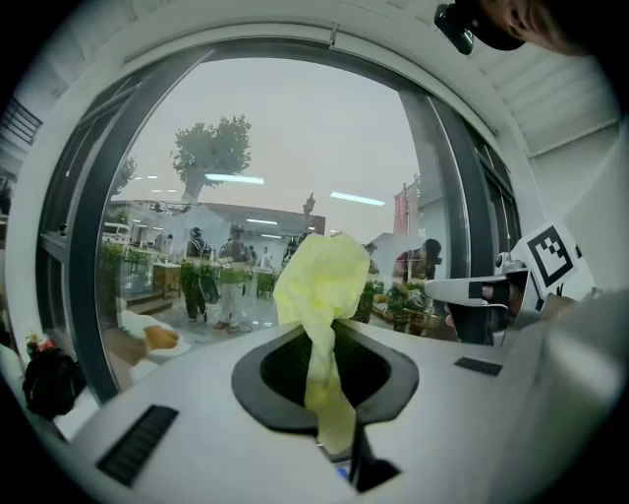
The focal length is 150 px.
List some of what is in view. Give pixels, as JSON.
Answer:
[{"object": "cloth", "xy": [321, 286]}, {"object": "glass", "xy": [294, 148]}]

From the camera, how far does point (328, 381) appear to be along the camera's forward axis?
0.296ft
